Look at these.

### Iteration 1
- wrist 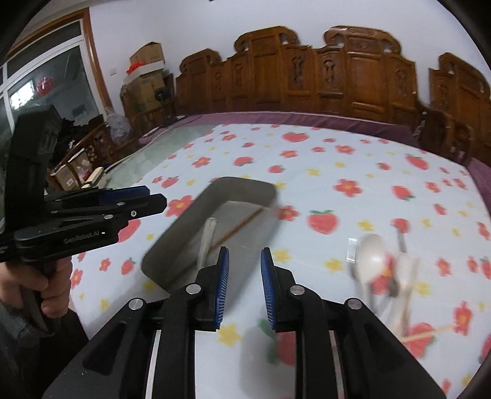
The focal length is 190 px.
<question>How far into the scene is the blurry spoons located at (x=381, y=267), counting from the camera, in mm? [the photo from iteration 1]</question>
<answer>The blurry spoons located at (x=381, y=267) sits about 184 millimeters away.</answer>

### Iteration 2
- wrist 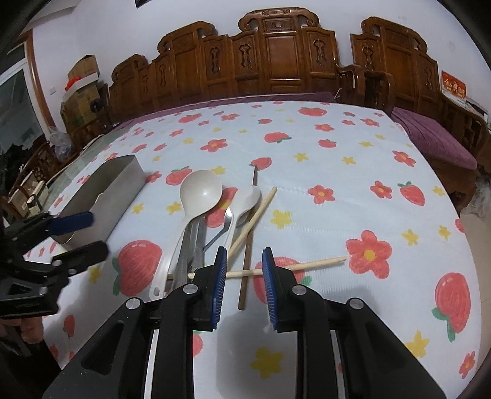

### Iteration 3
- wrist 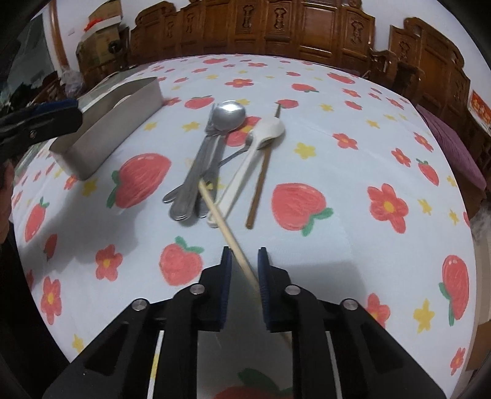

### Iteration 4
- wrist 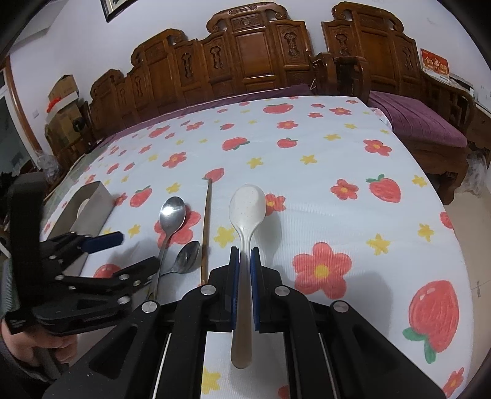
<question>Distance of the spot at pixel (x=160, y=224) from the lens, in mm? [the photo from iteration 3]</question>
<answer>That's 148 millimeters.</answer>
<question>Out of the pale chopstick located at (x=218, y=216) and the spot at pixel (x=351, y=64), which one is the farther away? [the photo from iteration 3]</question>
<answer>I'd go with the spot at pixel (x=351, y=64).</answer>
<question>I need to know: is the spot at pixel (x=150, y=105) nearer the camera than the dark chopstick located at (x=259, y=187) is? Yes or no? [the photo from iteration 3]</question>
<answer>No.</answer>
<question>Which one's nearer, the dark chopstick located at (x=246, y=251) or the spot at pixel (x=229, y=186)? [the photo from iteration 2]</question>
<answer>The dark chopstick located at (x=246, y=251) is closer to the camera.</answer>
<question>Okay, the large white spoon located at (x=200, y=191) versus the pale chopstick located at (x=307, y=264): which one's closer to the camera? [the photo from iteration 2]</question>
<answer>Going with the pale chopstick.</answer>
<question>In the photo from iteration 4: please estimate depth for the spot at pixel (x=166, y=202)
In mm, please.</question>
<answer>Roughly 236 millimeters.</answer>
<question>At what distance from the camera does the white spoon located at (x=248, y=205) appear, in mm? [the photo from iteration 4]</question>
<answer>Approximately 149 millimeters.</answer>
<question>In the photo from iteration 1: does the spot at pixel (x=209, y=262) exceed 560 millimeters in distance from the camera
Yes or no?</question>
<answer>No.</answer>
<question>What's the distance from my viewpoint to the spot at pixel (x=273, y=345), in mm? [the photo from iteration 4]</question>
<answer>119 millimeters from the camera.</answer>
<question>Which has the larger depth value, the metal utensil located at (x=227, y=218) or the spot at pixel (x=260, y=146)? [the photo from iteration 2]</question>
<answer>That would be the spot at pixel (x=260, y=146).</answer>
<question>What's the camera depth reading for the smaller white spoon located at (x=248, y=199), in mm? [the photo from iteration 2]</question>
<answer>It's roughly 220 millimeters from the lens.</answer>
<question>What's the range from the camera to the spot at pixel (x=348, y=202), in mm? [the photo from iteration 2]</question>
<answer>I'd say 211 millimeters.</answer>
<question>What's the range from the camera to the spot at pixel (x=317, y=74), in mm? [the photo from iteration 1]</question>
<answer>The depth is 935 millimeters.</answer>
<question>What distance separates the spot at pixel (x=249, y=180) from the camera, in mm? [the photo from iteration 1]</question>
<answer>It's 305 millimeters away.</answer>
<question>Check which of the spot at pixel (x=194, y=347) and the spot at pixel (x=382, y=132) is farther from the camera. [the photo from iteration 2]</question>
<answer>The spot at pixel (x=382, y=132).</answer>
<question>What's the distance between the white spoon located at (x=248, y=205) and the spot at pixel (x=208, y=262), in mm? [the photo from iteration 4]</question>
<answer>Best guess: 80 millimeters.</answer>
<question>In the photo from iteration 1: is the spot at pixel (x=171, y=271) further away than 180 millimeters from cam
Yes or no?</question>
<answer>Yes.</answer>
